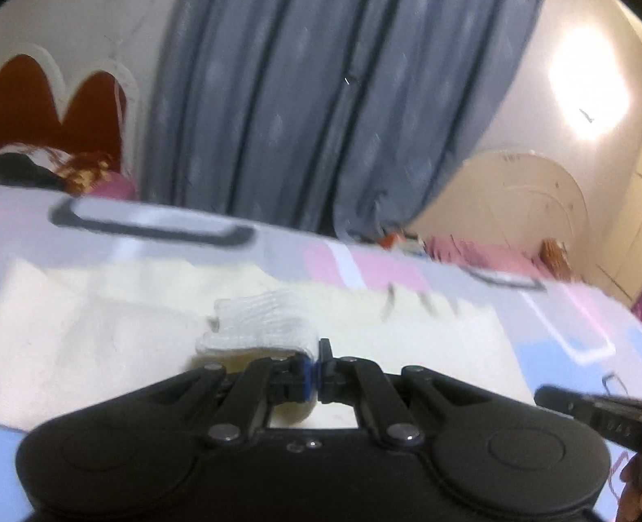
Input: What's the camera's distance to pixel x=381, y=149? (Unit: inches)
Output: Approximately 41.8 inches.
Input: Find which of pixel x=383, y=29 and pixel x=227, y=336 lies farther from the camera.
Output: Pixel x=383, y=29 is the farther one.
Input: What's the distance from my viewpoint to pixel x=495, y=177? (Unit: inches)
Output: I'd estimate 49.4 inches.
